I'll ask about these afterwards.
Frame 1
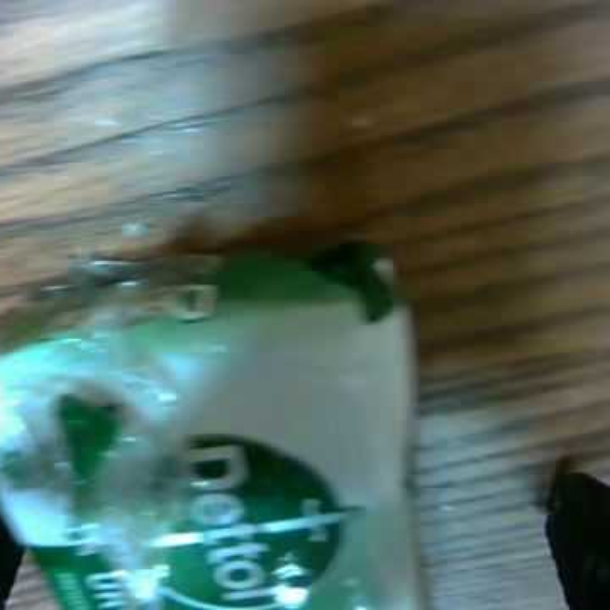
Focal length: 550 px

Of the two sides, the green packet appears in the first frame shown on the left.
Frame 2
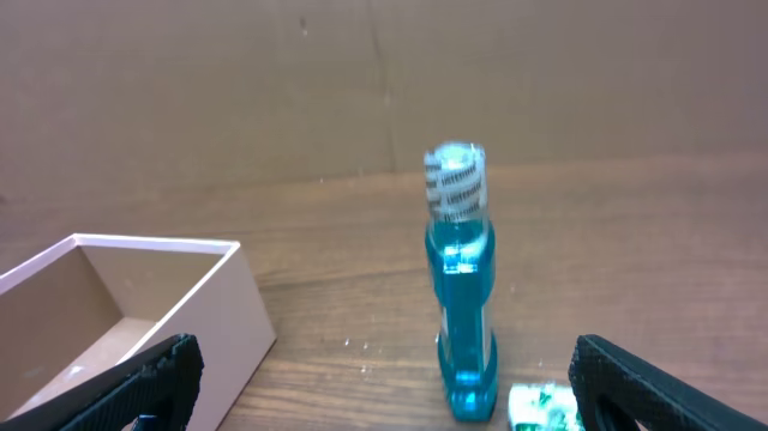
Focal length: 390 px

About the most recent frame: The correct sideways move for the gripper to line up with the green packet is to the right.
